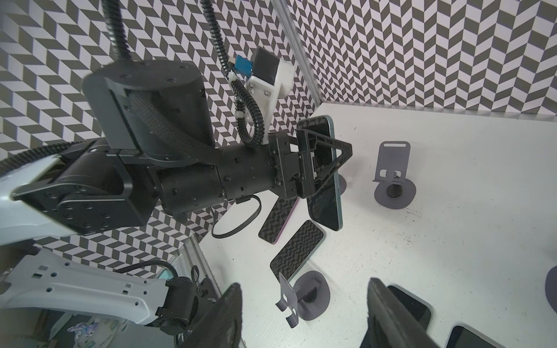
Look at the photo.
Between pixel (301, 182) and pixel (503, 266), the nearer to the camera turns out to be pixel (301, 182).
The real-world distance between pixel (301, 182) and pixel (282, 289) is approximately 0.256 meters.
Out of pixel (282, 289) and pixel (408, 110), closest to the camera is pixel (282, 289).
